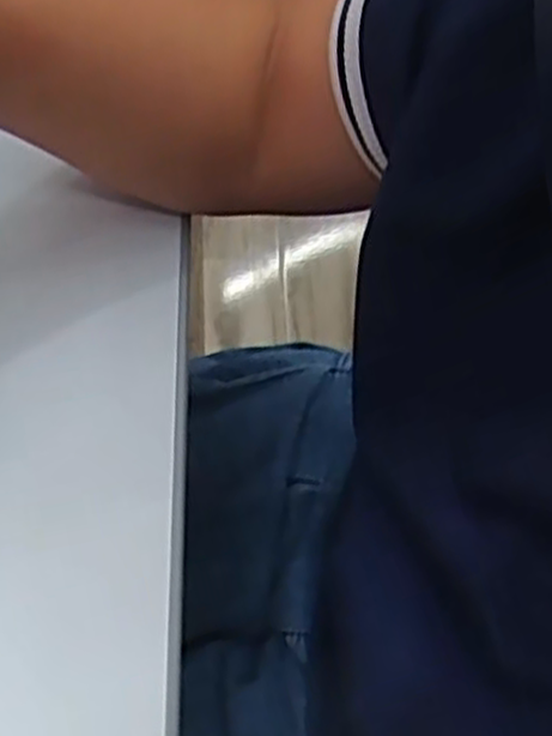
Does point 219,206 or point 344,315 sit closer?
point 219,206

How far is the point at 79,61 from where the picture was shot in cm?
32.5

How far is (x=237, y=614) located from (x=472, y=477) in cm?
22.7

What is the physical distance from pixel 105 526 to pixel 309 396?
205 mm

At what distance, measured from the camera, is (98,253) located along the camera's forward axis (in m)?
0.39

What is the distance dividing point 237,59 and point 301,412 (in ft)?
0.69

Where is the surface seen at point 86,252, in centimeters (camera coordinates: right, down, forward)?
(-8.5, -5.1, 39.5)

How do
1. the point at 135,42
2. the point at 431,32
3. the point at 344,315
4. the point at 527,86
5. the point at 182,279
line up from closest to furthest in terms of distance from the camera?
1. the point at 527,86
2. the point at 431,32
3. the point at 135,42
4. the point at 182,279
5. the point at 344,315

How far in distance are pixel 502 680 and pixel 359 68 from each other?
216 mm

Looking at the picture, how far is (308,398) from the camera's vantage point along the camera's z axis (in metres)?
0.51

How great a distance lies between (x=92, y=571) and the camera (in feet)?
1.07

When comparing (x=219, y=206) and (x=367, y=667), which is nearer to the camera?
(x=367, y=667)

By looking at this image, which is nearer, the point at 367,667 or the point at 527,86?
the point at 527,86

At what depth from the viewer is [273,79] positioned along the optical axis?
0.36m

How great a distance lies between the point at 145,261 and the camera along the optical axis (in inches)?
15.32

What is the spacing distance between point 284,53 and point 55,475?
0.19m

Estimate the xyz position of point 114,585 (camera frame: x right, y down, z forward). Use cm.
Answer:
(-6.1, 8.3, 32.5)

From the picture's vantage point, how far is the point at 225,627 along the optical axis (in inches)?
19.62

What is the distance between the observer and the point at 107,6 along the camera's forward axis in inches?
12.89

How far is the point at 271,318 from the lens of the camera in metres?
1.13

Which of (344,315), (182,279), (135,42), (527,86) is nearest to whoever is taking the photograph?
(527,86)

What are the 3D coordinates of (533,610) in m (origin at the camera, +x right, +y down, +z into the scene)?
(0.082, 0.078, 0.286)
